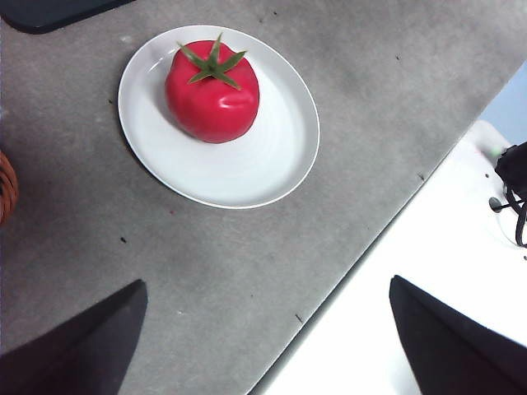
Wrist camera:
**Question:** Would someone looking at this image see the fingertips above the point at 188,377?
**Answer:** Yes.

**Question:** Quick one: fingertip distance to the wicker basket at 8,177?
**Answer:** The gap is 19.1 centimetres.

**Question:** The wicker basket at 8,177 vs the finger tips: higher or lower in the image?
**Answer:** In the image, the wicker basket at 8,177 appears higher than the finger tips.

